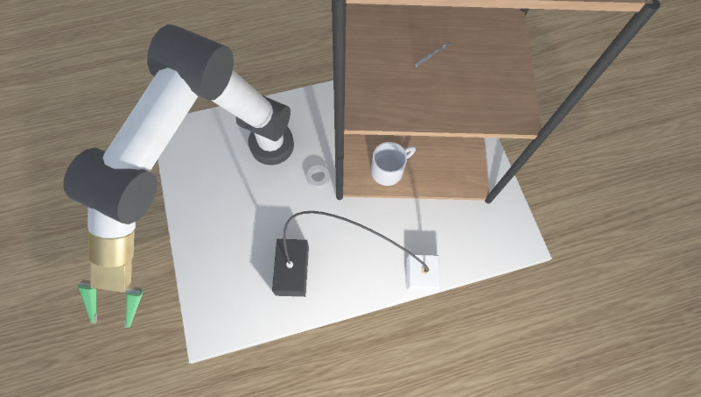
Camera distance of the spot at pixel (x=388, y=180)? The spot at pixel (x=388, y=180) is at a depth of 1.11 metres.
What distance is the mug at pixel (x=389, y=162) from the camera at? The camera depth at the mug at pixel (x=389, y=162) is 1.16 metres.
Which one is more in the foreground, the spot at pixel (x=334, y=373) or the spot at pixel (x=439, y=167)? Between the spot at pixel (x=334, y=373) and the spot at pixel (x=439, y=167), the one closer to the camera is the spot at pixel (x=439, y=167).
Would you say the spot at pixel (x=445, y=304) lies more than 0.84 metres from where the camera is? yes
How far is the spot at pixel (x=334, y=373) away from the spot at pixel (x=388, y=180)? The vector from the spot at pixel (x=334, y=373) to the spot at pixel (x=388, y=180) has a length of 0.80 metres.
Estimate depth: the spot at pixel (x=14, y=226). From the viewpoint of this photo, the spot at pixel (x=14, y=226) is 1.73 metres away.
